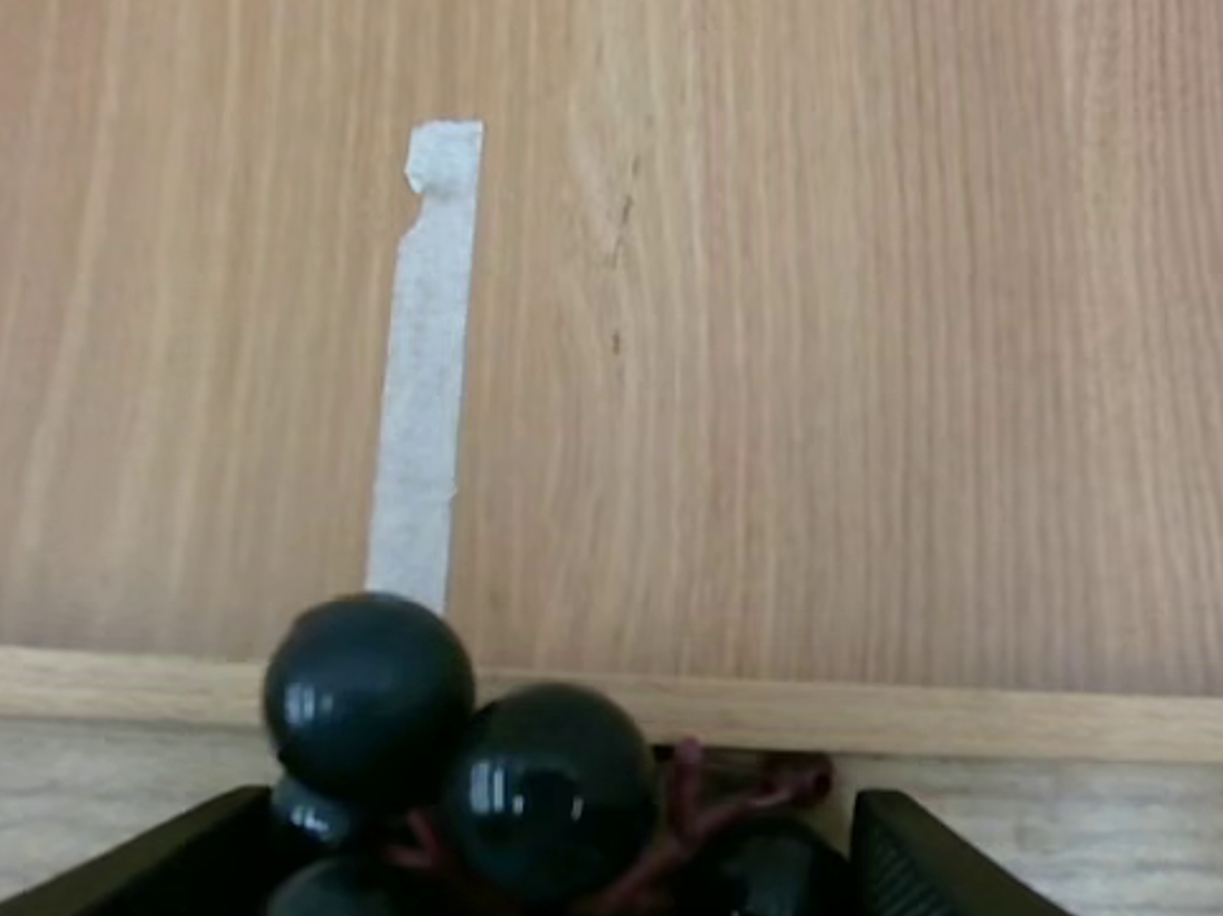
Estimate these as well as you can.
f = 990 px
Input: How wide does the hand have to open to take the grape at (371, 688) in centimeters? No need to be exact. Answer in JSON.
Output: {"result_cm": 2}
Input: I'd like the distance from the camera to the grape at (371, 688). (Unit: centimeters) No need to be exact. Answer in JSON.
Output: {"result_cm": 9}
